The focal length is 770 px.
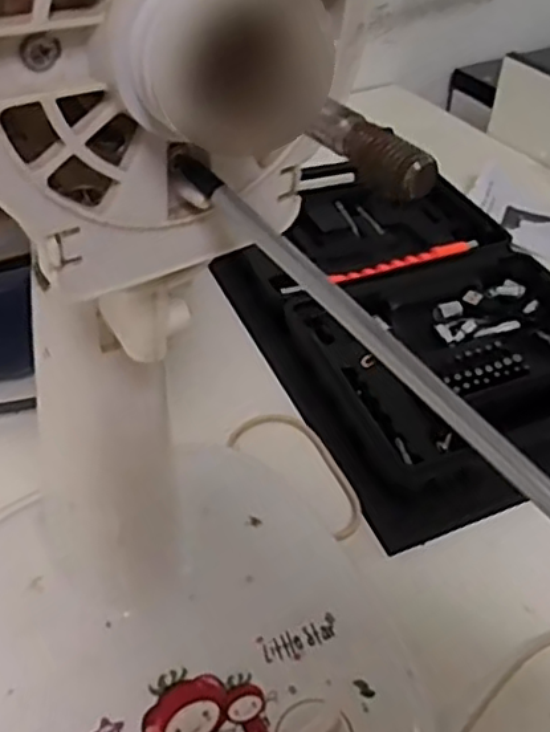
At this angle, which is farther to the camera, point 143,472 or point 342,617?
point 342,617

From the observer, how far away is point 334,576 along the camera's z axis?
14.69 inches

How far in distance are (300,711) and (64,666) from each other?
0.098m

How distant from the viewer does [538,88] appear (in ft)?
2.434

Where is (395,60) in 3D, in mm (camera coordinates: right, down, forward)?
(145, -366, 880)

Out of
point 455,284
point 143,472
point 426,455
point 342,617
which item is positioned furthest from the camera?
point 455,284

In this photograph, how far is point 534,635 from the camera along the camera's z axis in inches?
16.08

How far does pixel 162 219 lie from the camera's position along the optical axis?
184mm

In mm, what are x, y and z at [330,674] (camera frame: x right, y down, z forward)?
(24, 126, 339)

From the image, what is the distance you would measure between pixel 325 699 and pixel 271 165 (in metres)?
0.229

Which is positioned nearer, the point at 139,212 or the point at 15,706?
the point at 139,212

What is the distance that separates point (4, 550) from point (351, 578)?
0.160m

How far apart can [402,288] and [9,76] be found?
433 millimetres

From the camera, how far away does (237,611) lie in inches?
14.05

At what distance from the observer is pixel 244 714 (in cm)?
32.5

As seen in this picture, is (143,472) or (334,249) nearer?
(143,472)

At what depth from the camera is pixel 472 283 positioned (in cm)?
57.0

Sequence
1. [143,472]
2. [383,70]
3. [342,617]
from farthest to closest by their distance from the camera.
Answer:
[383,70] > [342,617] > [143,472]

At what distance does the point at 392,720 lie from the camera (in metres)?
0.328

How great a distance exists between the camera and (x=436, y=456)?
17.58 inches

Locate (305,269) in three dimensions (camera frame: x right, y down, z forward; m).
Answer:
(0.007, -0.021, 0.168)

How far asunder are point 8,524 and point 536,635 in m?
0.267

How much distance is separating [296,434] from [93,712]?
8.10 inches
